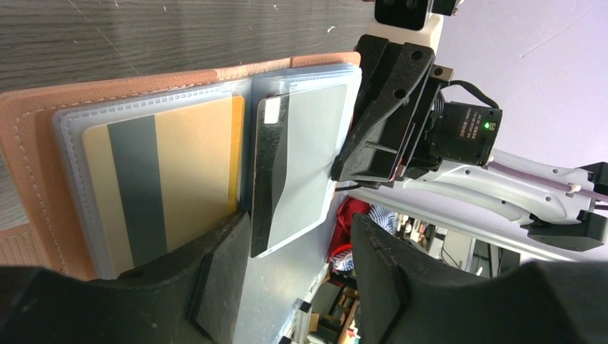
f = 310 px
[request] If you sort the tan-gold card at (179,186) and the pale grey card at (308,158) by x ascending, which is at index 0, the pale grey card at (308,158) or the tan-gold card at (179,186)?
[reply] The tan-gold card.
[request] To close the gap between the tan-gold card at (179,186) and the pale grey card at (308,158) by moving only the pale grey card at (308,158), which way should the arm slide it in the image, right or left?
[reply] Left.
